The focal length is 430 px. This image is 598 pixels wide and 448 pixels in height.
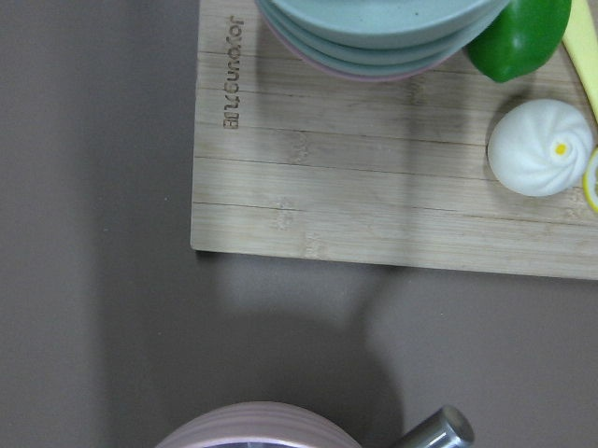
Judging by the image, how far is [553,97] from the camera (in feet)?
0.929

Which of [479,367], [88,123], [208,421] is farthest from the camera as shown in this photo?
[479,367]

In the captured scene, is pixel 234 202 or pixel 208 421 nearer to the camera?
pixel 208 421

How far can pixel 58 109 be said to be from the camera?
0.300 meters

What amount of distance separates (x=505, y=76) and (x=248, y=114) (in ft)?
0.520

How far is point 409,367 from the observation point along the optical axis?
325 mm

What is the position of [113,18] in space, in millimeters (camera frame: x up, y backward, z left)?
(138, -291, 126)

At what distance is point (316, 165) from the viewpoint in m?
0.290

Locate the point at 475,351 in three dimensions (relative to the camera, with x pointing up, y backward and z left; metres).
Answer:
(-0.096, -0.323, -0.131)

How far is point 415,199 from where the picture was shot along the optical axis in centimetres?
29.4

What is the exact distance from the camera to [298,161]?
11.42 inches

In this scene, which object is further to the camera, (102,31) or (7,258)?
(7,258)

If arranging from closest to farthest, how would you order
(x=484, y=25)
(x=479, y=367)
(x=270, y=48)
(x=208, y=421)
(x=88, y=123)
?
(x=484, y=25) < (x=208, y=421) < (x=270, y=48) < (x=88, y=123) < (x=479, y=367)

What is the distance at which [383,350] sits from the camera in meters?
0.324

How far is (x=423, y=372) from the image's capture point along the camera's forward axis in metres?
0.326

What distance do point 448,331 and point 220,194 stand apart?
19.4cm

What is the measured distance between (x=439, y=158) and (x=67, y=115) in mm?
258

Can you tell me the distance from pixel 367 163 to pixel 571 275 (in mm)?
165

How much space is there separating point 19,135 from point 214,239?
157mm

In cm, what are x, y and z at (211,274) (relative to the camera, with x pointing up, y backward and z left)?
(-3.8, -31.7, 6.5)

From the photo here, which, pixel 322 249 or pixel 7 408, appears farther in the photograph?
pixel 7 408

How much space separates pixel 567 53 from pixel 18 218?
39.2 centimetres

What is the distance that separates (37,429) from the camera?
13.28 inches
